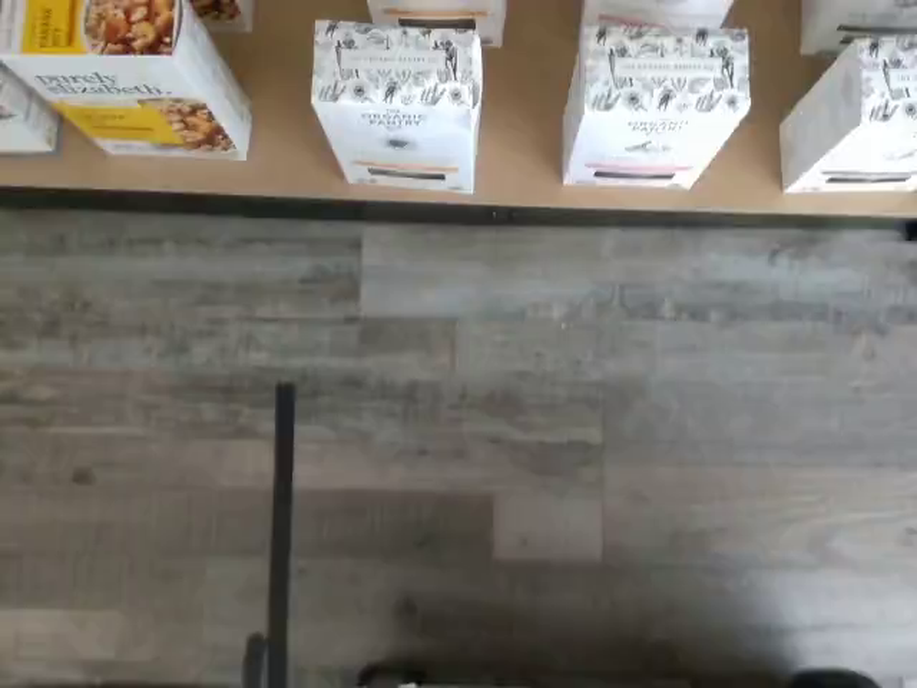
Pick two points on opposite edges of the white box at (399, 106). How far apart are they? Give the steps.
True size: about 12.2 cm
Edges: (313, 101), (478, 112)
Apparent size = sqrt((478 - 313)^2 + (112 - 101)^2) = 165 px
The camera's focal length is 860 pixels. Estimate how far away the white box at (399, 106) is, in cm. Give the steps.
Distance from the camera = focal length * true size / apparent size = 860 * 12.2 / 165 = 63.6 cm
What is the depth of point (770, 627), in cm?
82.8
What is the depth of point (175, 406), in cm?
86.5
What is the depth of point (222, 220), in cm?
89.1
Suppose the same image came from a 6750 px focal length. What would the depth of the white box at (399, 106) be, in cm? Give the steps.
Distance from the camera = focal length * true size / apparent size = 6750 * 12.2 / 165 = 499.1 cm
